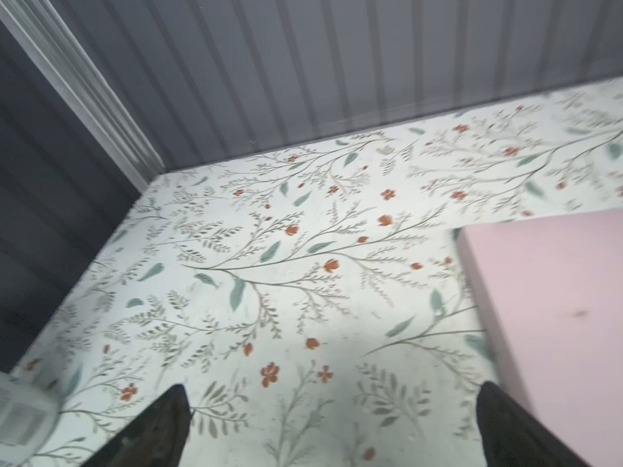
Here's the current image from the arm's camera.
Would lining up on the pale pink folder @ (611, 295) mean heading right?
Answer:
Yes.
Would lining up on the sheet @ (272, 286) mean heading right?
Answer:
No.
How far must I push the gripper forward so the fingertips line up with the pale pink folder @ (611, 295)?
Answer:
9.6 cm.
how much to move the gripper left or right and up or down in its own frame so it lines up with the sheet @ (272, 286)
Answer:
Left by 5.5 cm; down by 8.3 cm.
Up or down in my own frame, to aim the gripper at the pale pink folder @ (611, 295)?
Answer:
Down.
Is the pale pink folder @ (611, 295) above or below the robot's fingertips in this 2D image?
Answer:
Above.
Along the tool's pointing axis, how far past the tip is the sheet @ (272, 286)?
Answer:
17.3 cm.
